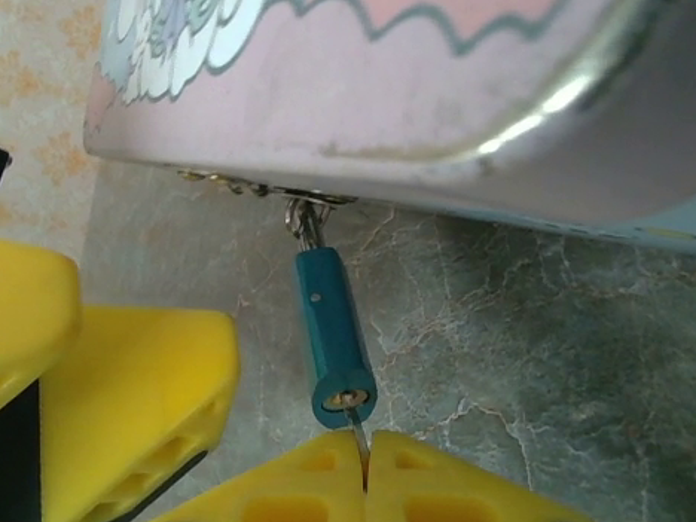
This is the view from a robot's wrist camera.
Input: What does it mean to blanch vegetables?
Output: Boil them briefly, then cool in ice water
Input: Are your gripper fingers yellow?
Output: Yes, the gripper fingers are yellow.
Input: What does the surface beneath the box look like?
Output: Grey-green with a marble-like pattern
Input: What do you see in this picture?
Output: Yellow gripper fingers hold a thin metal piece at the end of a teal padlock that hangs from the clasp of a pale pink box with a printed design.
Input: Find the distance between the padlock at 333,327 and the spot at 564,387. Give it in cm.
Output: Approximately 4.7 centimeters.
